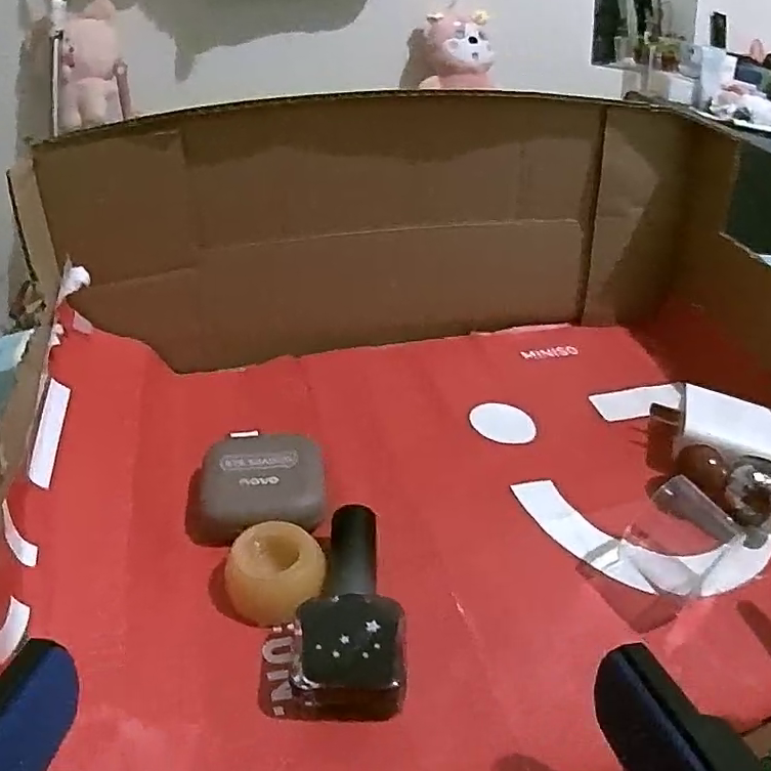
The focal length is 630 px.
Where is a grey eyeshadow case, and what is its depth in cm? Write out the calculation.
Location: (272, 476)
Opposite edges: (199, 489), (325, 484)
Size in pixels = √((325 - 199)² + (489 - 484)²) = 126 px
Real size ≈ 4.8 cm
Depth = focal length · real size / size in pixels = 630 · 4.8 / 126 = 24.0 cm
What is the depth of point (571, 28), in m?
1.06
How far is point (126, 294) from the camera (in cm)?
29.2
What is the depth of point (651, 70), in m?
1.09
